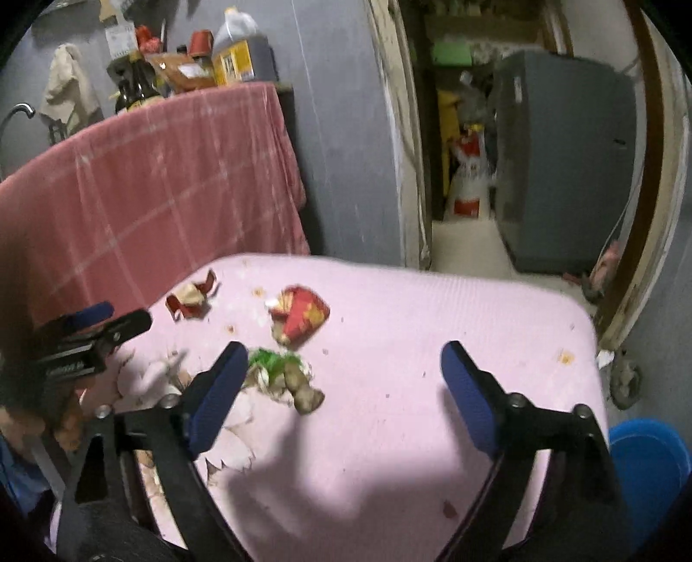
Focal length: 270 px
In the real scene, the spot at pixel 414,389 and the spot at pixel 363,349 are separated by 5 centimetres, point to point.
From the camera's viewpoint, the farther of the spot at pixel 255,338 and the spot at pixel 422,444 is the spot at pixel 255,338.
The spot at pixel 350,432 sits 13 centimetres from the camera.
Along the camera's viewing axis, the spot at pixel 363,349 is 19 centimetres out.
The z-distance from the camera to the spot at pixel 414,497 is 9 centimetres.
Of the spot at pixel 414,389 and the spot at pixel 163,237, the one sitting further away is the spot at pixel 163,237.
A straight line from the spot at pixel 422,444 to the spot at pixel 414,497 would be 3 centimetres long.
